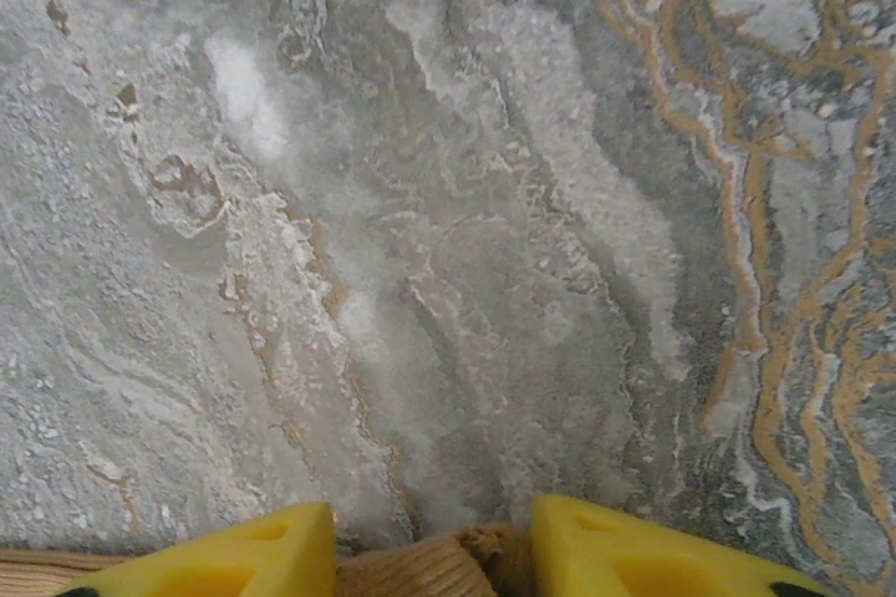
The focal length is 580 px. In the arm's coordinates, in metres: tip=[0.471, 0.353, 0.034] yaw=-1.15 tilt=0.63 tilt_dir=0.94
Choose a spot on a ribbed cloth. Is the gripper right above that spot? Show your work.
Ribbed cloth: at (451, 594)
Where the gripper would land: (435, 522)
Error right in the picture: about 0.005 m
Error up in the picture: about -0.009 m
Picture right, in the arm's axes = (cos(yaw), sin(yaw)) = (cos(-1.15), sin(-1.15)) = (0.408, -0.913)
Picture up, in the arm's axes = (-sin(yaw), cos(yaw)) = (0.913, 0.408)
Move = error right * picture right + error up * picture up = 0.005 * (0.408, -0.913) + (-0.009) * (0.913, 0.408) = (-0.006, -0.008) m
Target = tip + move = (0.471, 0.353) + (-0.006, -0.008) = (0.465, 0.345) m
Distance to move = sqrt((-0.006)^2 + (-0.008)^2) = 0.010 m
Lined up (within 0.02 m)? 0.010 < 0.02, so yes
